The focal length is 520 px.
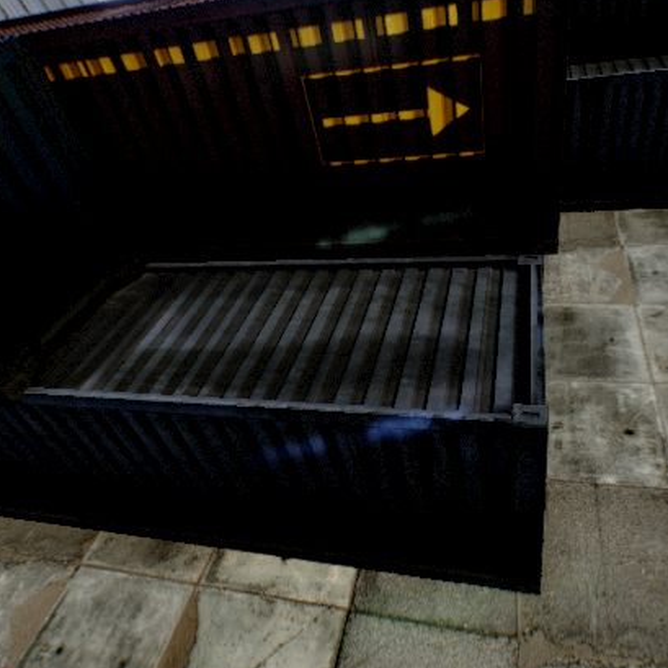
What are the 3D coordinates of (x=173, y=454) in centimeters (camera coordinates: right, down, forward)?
(-177, 135, 615)

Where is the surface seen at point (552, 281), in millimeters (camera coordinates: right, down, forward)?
(4429, -1067, 10116)

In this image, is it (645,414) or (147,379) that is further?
(645,414)

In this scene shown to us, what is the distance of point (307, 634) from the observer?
6.32 m

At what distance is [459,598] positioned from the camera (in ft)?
20.2

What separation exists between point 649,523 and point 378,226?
16.3 feet

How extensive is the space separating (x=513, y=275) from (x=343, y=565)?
424 cm

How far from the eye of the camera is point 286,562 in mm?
7069

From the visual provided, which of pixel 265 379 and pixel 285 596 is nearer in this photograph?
pixel 265 379

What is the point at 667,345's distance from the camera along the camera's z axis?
8.23 meters

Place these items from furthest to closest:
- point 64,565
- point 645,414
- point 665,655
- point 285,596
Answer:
1. point 64,565
2. point 645,414
3. point 285,596
4. point 665,655

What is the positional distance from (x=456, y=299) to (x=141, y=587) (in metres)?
5.64

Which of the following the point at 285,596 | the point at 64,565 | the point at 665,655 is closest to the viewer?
the point at 665,655

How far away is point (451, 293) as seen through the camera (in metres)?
5.87

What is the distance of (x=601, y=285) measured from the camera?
971cm

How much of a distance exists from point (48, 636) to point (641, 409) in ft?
28.3

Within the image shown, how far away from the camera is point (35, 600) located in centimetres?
760

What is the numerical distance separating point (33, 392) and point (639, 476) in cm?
746

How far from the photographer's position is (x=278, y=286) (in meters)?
6.82

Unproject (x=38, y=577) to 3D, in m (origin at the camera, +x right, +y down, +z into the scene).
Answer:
(-4.08, 3.38, 7.86)

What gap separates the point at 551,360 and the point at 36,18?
32.4 feet

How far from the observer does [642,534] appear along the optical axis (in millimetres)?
6150

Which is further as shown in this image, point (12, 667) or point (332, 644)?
point (12, 667)
